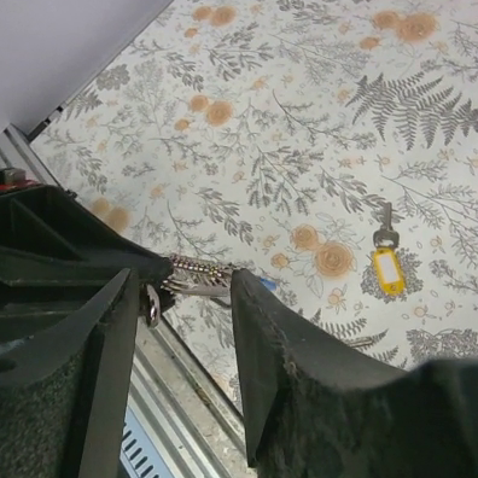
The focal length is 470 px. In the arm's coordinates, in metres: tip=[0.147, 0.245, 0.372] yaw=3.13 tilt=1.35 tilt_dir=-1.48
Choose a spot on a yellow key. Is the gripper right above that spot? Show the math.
Yellow key: pixel (385, 261)
Spot straight below the gripper: (346, 393)
Error right in the picture ≈ 0.056 m
Error up in the picture ≈ 0.125 m
Picture right, in the arm's axes = (cos(yaw), sin(yaw)) = (cos(3.13), sin(3.13)) = (-1.000, 0.012)
Picture up, in the arm's axes = (-sin(yaw), cos(yaw)) = (-0.012, -1.000)
Move = error right · picture right + error up · picture up = 0.056 · (-1.000, 0.012) + 0.125 · (-0.012, -1.000) = (-0.058, -0.124) m
New position = tip + move = (0.147, 0.245) + (-0.058, -0.124) = (0.089, 0.121) m
Distance to move = √((-0.058)² + (-0.124)²) = 0.137 m
Lined up (within 0.02 m)? 0.137 ≥ 0.02, so no
